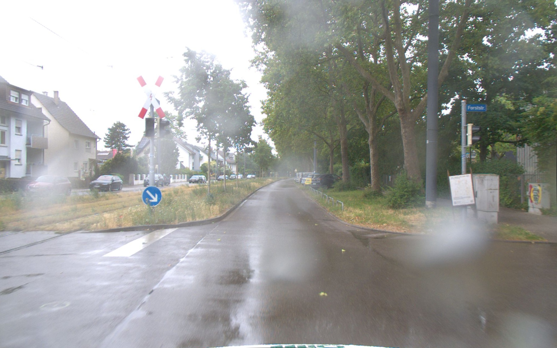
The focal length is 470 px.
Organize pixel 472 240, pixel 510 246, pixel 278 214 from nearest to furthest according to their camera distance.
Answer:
pixel 510 246 < pixel 472 240 < pixel 278 214

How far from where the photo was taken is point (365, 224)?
16.1m

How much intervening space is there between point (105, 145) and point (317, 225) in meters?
7.04

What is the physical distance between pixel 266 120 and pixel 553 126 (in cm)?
3817

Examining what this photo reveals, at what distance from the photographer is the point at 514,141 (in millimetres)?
23591

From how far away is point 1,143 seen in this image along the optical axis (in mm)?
42530

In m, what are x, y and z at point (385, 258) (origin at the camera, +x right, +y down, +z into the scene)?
(1.95, 1.58, 8.93)

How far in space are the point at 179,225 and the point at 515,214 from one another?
1127cm

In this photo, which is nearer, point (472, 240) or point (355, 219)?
point (472, 240)

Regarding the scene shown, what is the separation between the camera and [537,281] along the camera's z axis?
675cm

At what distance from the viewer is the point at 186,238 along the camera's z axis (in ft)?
46.6

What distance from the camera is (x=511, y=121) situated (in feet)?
66.4

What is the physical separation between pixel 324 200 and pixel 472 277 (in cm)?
2045

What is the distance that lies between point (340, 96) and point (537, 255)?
30.1 metres

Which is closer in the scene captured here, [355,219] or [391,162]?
[355,219]

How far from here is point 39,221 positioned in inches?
588

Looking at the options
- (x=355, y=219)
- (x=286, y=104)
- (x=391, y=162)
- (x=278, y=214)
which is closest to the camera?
(x=355, y=219)

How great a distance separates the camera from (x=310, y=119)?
3936 cm

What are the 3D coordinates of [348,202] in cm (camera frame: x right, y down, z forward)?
(346, 157, 2472)

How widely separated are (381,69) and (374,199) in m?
7.02

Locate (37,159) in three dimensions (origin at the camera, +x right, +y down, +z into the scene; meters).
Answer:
(-25.93, -1.16, 49.40)

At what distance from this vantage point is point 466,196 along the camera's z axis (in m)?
13.9

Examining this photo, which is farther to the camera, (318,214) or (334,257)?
(318,214)
